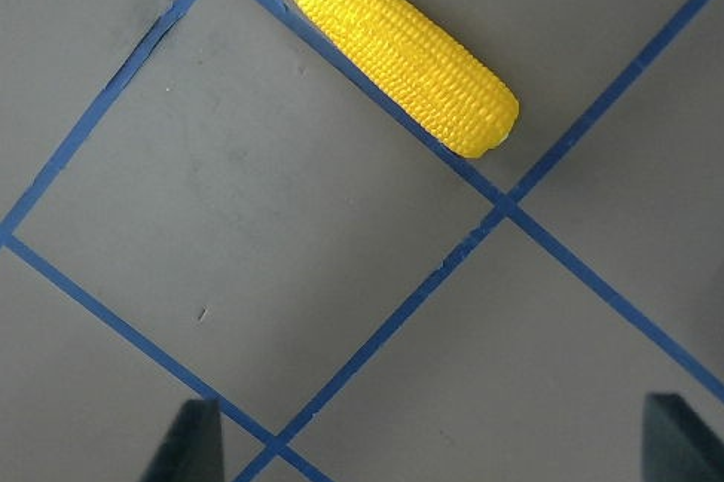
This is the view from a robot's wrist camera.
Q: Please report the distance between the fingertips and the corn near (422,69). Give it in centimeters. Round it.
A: 25 cm away.
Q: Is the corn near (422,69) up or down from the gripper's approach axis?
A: Move the gripper up.
